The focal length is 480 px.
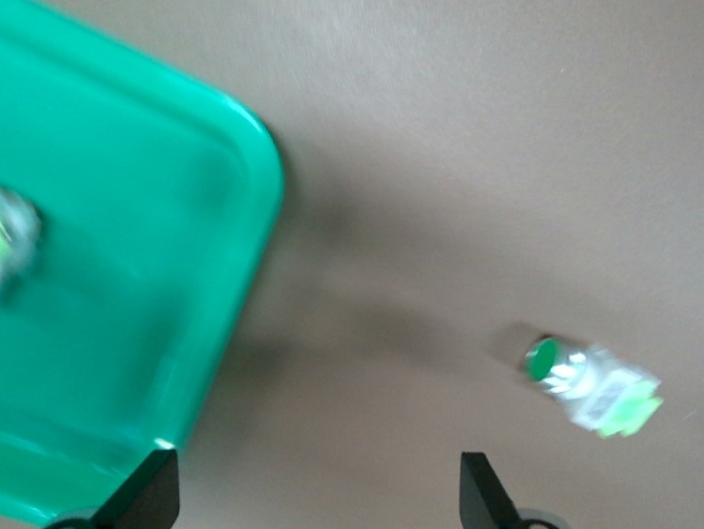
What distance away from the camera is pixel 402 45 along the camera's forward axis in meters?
0.224

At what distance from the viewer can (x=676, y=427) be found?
29.6 centimetres

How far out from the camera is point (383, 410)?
29.1cm

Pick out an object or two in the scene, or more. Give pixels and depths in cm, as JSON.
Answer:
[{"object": "green tray", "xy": [138, 226], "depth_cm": 25.1}]

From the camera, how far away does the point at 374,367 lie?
280 millimetres

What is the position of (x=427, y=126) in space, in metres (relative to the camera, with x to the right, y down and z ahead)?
(0.037, -0.067, 0.236)

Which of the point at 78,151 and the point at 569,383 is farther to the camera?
the point at 569,383

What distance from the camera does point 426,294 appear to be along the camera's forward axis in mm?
265

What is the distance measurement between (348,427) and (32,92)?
246mm

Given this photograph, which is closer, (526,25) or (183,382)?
(526,25)

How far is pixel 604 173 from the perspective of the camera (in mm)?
243

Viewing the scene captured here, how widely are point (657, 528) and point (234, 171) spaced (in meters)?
0.367

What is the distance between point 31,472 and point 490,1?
364 millimetres

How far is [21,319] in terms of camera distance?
0.269 metres

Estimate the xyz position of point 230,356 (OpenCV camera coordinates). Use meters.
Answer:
(-0.071, 0.054, 0.277)

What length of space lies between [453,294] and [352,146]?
0.097 meters

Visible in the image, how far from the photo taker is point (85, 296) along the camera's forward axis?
26.4 cm

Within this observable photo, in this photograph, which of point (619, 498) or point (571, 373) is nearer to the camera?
point (571, 373)
